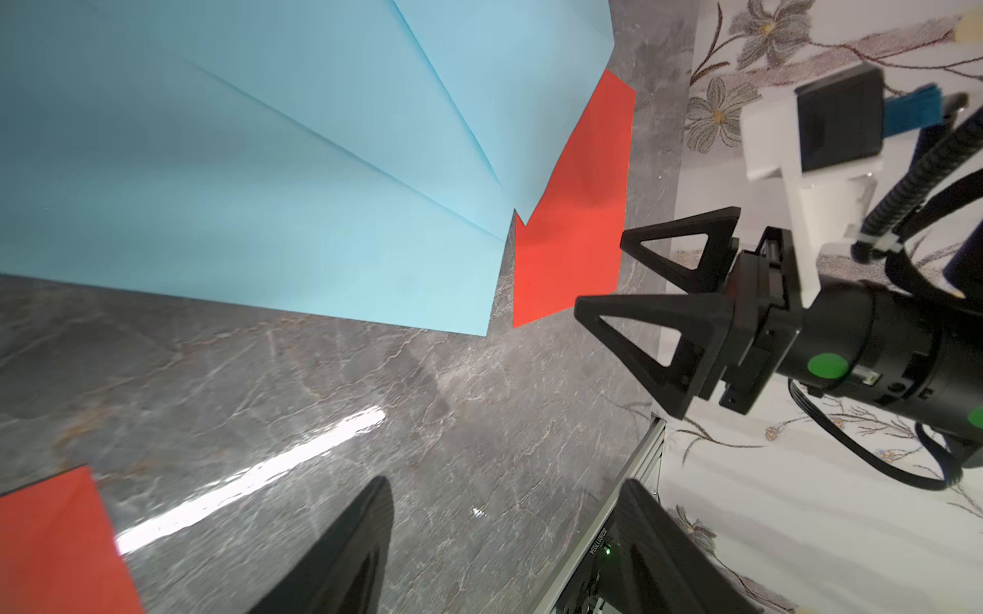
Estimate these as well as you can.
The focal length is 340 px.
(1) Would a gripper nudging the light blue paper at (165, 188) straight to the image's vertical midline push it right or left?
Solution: right
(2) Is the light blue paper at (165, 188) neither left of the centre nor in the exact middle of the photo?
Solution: no
